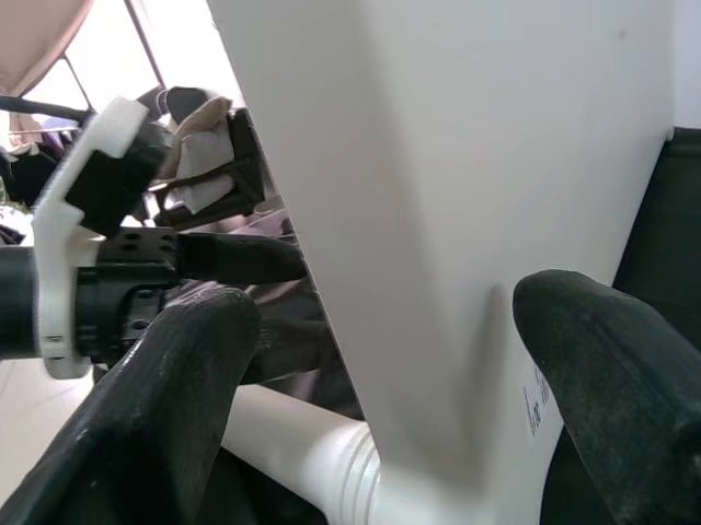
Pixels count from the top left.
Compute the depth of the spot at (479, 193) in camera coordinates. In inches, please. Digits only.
4.0
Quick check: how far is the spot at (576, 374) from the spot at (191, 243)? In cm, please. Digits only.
19.9
